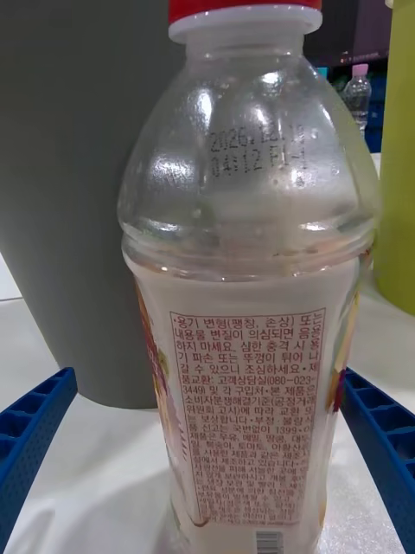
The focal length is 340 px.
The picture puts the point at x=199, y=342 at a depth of 7.8 cm.
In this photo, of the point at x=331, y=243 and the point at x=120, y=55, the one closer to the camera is the point at x=331, y=243.
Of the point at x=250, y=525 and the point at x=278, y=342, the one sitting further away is the point at x=250, y=525.
